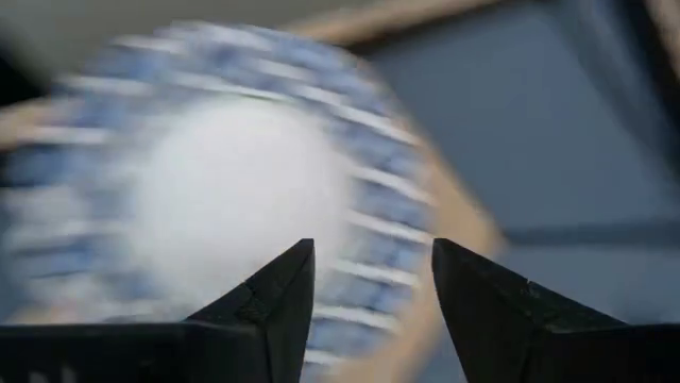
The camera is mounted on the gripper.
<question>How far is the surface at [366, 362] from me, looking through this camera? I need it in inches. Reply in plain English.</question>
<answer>The distance from the camera to the surface at [366, 362] is 8.9 inches.</answer>
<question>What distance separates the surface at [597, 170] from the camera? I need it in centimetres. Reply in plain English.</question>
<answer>The camera is separated from the surface at [597, 170] by 42.5 centimetres.</answer>
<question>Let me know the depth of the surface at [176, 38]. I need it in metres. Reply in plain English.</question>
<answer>The surface at [176, 38] sits 0.203 metres from the camera.</answer>
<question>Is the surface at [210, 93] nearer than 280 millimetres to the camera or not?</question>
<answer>yes</answer>
